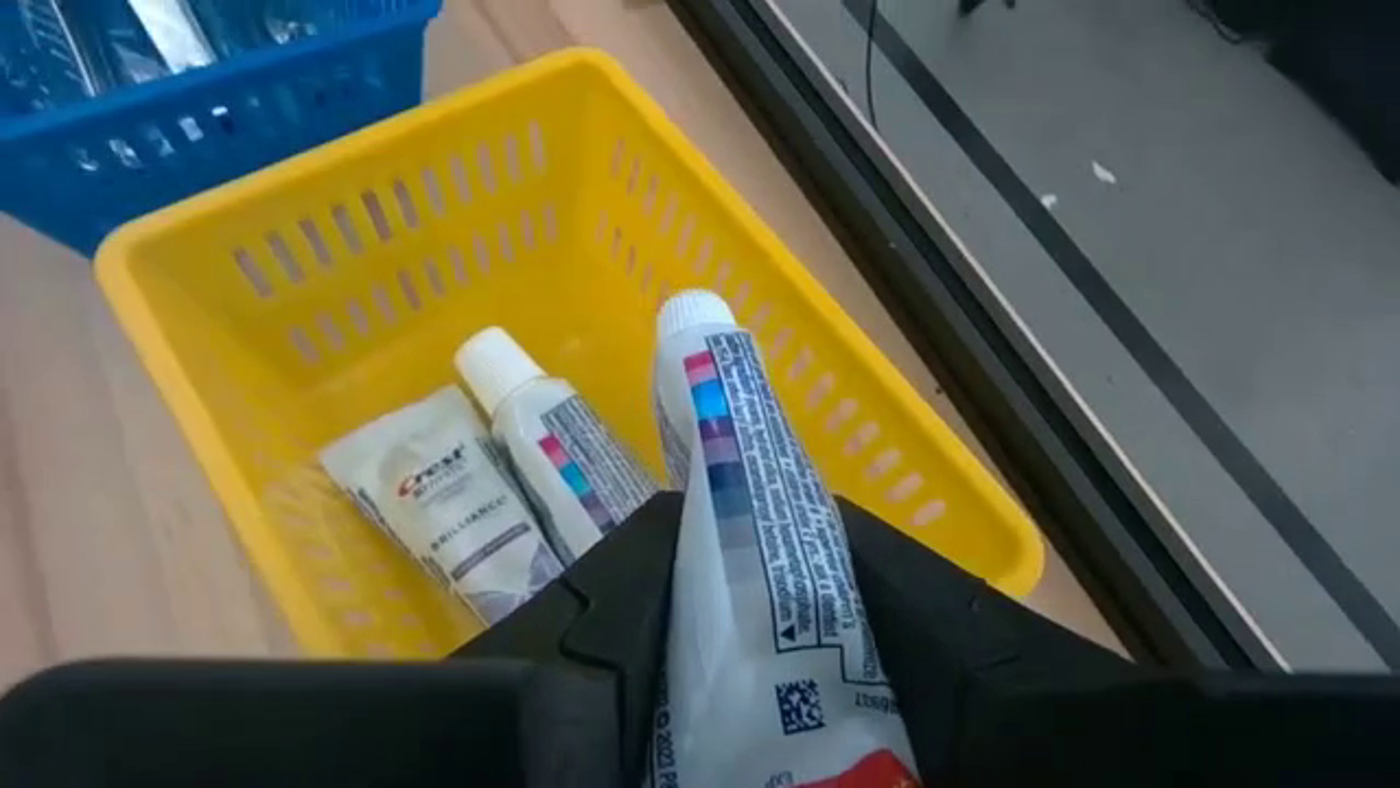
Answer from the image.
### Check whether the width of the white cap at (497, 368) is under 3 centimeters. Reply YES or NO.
YES

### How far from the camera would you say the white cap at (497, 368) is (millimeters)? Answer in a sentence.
The z-distance from the camera to the white cap at (497, 368) is 171 millimeters.

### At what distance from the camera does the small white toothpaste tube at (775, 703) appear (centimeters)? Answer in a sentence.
The small white toothpaste tube at (775, 703) sits 7.0 centimeters from the camera.

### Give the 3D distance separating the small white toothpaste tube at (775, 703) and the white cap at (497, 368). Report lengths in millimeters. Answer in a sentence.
The vector from the small white toothpaste tube at (775, 703) to the white cap at (497, 368) has a length of 121 millimeters.

